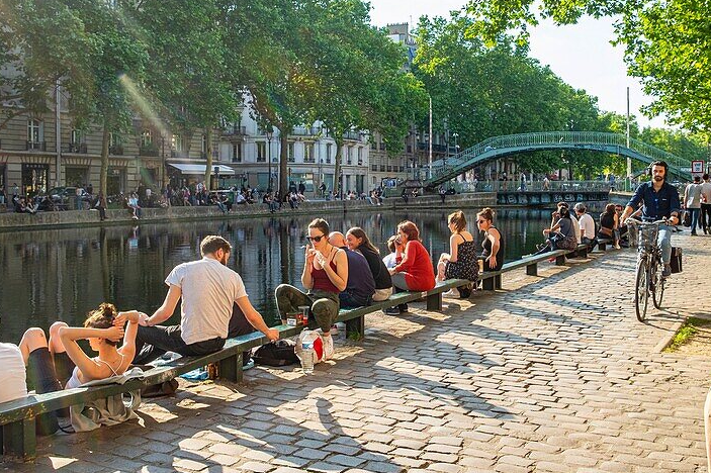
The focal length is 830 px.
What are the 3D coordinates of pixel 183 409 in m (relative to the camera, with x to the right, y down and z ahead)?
(-1.33, 1.34, 6.61)

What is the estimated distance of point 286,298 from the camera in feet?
28.8

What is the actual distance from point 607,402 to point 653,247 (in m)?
5.03

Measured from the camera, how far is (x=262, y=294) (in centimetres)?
1525

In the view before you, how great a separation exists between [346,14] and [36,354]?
5564cm

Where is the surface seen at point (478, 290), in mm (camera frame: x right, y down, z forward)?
(2002, 874, 13485)

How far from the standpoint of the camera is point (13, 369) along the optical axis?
5580 millimetres

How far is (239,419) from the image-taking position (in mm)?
6263

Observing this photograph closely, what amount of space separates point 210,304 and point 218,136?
6710cm

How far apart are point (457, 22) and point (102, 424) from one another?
561 inches

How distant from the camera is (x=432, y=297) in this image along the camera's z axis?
11.4 m

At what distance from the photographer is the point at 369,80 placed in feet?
197

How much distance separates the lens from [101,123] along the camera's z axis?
40.0 meters

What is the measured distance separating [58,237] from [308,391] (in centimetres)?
2634

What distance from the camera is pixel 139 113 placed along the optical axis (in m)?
42.7

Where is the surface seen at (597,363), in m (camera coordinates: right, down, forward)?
(2.35, 1.23, 8.08)

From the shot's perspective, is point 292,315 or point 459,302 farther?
point 459,302

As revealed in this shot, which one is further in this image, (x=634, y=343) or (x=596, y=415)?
(x=634, y=343)

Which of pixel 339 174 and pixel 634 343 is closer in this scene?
pixel 634 343

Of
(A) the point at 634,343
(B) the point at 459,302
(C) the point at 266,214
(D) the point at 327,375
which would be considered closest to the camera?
(D) the point at 327,375

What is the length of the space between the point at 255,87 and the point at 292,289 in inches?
1766

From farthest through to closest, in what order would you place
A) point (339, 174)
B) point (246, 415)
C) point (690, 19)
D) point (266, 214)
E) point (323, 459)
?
point (339, 174) → point (266, 214) → point (690, 19) → point (246, 415) → point (323, 459)

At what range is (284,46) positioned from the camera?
182 ft
